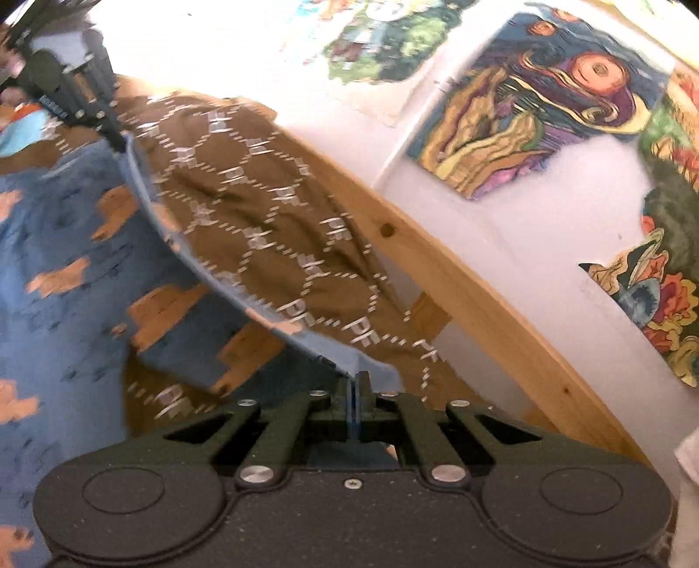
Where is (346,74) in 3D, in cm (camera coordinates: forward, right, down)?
(49.1, -1.2, -41.1)

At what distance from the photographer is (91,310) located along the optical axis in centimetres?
22.4

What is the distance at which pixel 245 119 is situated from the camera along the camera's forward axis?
0.390 meters

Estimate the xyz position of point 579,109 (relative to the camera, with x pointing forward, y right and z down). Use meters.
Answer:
(0.285, 0.285, -0.242)

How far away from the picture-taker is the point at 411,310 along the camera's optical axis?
0.386 meters

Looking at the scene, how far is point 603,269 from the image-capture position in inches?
11.76

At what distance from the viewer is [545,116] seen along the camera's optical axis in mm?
315

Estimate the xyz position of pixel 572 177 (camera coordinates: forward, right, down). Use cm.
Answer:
(31.0, 26.5, -15.0)

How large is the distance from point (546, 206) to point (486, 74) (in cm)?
20.8

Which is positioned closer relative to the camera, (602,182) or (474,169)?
(602,182)

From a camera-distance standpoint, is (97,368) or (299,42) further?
(299,42)

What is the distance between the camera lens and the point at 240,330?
0.932 ft

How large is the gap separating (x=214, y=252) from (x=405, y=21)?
0.505 meters

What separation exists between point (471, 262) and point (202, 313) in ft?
1.048

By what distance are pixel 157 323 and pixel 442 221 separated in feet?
1.178

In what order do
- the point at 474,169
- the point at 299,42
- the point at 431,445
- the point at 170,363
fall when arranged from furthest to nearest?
the point at 299,42 > the point at 474,169 > the point at 170,363 > the point at 431,445

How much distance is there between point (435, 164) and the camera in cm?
41.6

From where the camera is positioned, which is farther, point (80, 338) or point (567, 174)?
point (567, 174)

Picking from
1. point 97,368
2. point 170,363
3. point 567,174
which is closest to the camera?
point 97,368

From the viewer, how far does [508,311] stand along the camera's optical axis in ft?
1.037

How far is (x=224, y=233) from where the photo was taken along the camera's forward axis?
1.097 feet

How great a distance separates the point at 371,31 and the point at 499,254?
0.467 m

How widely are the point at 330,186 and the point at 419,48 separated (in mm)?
285
